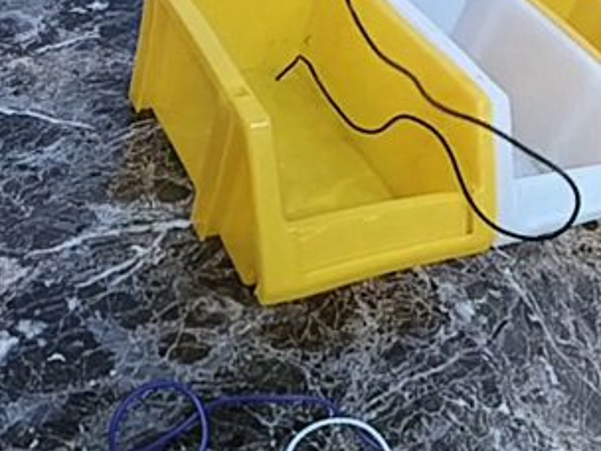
| the point at (238,351) z distance from camera | 25.7 cm |
| the point at (194,123) compared to the point at (281,74), nearer | the point at (194,123) |
| the point at (238,351)–the point at (188,80) distance | 11.8 cm |
